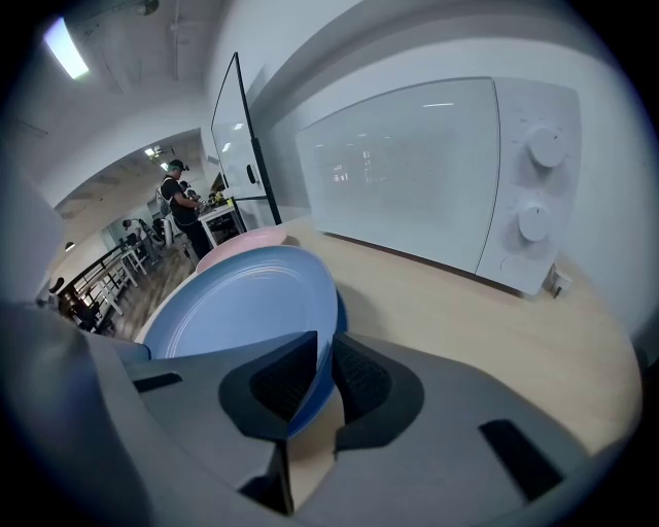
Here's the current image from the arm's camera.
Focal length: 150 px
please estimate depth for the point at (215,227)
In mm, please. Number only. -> 2529
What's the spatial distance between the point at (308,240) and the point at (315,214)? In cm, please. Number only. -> 7
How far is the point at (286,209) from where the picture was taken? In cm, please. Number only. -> 138
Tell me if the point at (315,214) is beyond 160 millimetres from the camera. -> Yes
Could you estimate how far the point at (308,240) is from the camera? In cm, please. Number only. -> 40
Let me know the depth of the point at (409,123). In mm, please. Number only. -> 142
